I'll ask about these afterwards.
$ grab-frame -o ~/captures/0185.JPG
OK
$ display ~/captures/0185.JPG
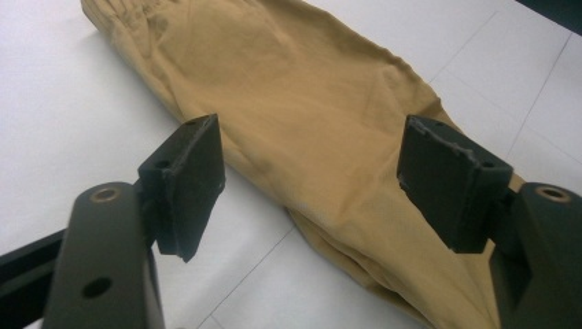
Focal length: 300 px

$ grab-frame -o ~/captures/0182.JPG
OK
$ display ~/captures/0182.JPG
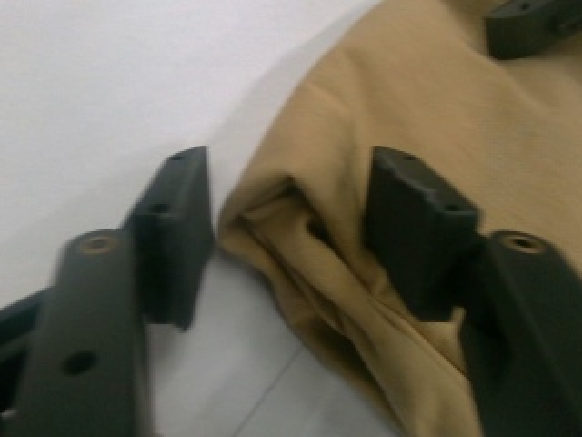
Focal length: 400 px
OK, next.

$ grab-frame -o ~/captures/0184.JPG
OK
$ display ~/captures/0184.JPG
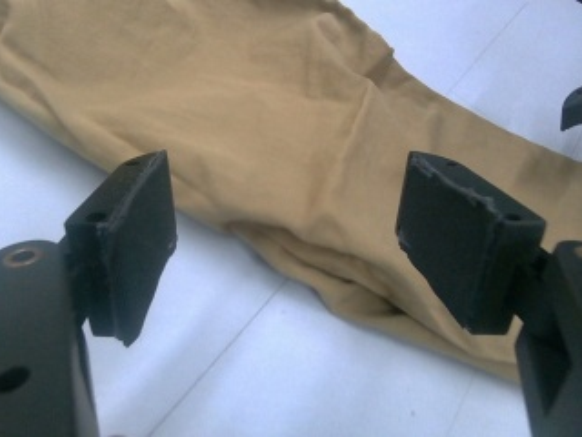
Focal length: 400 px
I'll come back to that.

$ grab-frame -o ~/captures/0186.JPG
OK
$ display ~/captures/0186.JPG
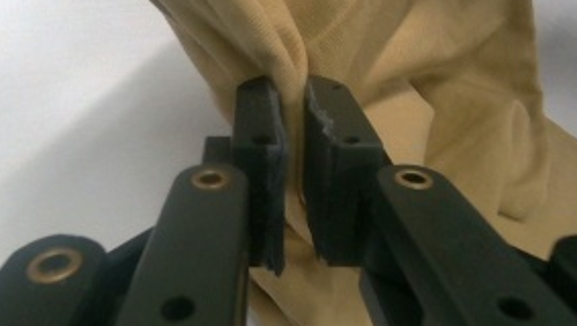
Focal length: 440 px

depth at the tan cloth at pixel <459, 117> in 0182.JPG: 15cm.
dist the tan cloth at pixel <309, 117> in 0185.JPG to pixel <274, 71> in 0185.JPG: 5cm.
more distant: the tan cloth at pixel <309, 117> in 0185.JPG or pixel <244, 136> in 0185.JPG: The tan cloth at pixel <309, 117> in 0185.JPG.
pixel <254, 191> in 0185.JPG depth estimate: 19cm.
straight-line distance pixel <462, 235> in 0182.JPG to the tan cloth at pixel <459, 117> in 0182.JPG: 9cm.
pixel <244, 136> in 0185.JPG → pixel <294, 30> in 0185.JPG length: 12cm.
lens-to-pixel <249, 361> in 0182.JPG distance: 10cm.
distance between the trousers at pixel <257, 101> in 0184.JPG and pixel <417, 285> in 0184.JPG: 13cm.
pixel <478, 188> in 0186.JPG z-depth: 18cm.
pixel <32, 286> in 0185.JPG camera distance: 6cm.
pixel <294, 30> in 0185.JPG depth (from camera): 24cm.
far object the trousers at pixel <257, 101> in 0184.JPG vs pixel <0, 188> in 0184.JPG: The trousers at pixel <257, 101> in 0184.JPG.
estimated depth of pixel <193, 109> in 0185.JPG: 19cm.
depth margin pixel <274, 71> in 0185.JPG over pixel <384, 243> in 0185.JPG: 6cm.
